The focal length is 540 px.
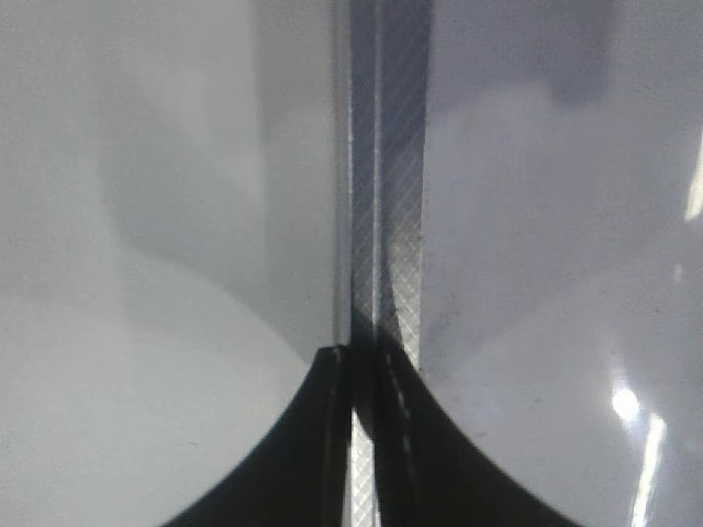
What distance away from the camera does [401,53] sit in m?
0.107

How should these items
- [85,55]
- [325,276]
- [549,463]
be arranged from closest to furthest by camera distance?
[85,55], [325,276], [549,463]

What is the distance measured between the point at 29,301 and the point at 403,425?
0.088 metres

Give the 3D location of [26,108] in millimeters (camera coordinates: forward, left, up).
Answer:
(107, 64, 27)

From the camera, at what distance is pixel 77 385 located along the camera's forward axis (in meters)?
0.128

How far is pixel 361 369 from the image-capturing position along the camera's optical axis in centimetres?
12.4

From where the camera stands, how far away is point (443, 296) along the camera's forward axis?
12.8 centimetres

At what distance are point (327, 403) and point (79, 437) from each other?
7.7 centimetres

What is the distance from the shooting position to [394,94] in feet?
0.360

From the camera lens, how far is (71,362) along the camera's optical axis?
12.6cm

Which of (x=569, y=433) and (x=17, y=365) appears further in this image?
(x=569, y=433)

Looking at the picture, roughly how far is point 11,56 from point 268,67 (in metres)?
0.048

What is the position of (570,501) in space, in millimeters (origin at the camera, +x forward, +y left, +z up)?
(156, -62, -73)

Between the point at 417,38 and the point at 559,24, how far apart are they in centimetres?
2.9

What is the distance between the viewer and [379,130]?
0.368 feet

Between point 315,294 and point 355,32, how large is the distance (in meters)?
0.059

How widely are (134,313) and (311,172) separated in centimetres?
5.2

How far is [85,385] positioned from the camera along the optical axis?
0.128 meters

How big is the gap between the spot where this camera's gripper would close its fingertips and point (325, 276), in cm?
3.1

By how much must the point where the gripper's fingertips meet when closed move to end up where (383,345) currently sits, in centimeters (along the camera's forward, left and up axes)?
(0.7, -0.5, 1.2)

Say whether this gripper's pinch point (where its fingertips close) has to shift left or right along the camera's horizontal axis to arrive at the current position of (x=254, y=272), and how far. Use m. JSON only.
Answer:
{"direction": "left", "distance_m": 0.025}

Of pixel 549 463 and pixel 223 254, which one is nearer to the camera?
pixel 223 254

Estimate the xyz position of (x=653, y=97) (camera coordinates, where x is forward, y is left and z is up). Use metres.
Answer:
(0.118, -0.065, 0.032)

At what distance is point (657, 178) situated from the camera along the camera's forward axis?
0.125 metres

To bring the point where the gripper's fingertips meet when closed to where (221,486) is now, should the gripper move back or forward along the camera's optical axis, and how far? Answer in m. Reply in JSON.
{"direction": "back", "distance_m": 0.051}

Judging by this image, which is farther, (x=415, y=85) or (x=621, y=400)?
(x=621, y=400)

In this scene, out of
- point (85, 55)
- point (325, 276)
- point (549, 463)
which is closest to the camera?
point (85, 55)
